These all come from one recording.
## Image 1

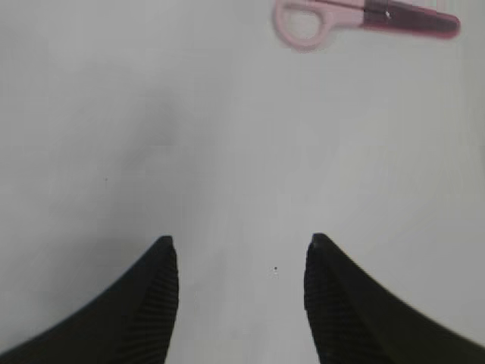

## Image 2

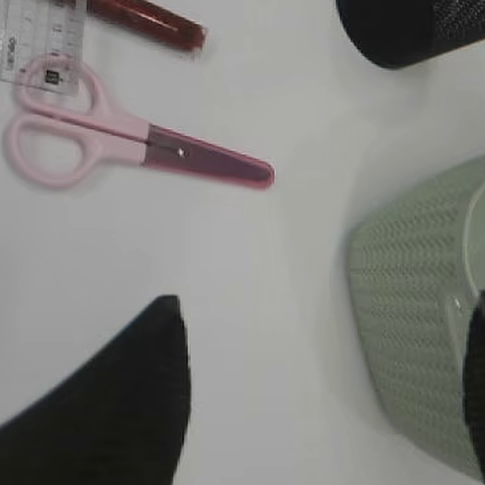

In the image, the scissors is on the left.
